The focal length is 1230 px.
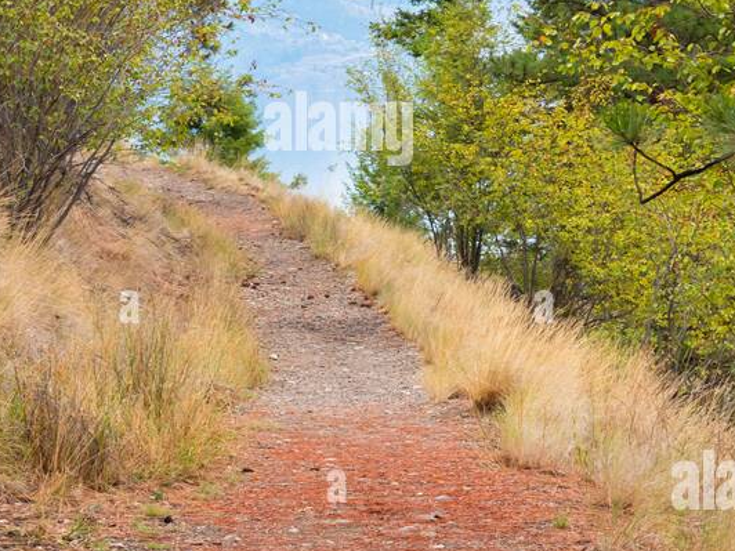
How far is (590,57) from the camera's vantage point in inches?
342

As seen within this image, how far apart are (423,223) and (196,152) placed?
989 centimetres

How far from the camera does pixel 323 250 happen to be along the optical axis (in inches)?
824

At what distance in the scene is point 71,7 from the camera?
11.6 metres

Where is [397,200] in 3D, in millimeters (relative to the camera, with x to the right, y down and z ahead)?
(631, -1604, 26287)

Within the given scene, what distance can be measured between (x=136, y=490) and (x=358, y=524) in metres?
1.29

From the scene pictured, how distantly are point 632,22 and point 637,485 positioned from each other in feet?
9.68

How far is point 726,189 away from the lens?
860cm

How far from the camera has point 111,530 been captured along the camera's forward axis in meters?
6.39

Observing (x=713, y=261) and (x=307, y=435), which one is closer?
(x=307, y=435)

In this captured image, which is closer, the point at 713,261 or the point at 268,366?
the point at 268,366

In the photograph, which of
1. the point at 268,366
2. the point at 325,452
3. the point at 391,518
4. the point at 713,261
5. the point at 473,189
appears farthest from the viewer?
the point at 473,189

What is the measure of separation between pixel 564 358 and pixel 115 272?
227 inches

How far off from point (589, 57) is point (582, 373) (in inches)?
115

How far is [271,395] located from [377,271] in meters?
6.92

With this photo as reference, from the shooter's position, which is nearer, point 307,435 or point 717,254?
point 307,435

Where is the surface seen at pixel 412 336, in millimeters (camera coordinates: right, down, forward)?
(515, 694, 14315)

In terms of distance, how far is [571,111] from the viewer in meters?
20.2

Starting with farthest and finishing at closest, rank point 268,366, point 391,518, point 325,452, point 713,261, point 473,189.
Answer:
point 473,189, point 713,261, point 268,366, point 325,452, point 391,518

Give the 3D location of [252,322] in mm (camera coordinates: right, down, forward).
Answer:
(-1344, 539, 14346)

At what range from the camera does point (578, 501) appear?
7440 millimetres

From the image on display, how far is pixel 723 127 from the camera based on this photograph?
17.1ft

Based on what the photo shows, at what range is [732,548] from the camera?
240 inches
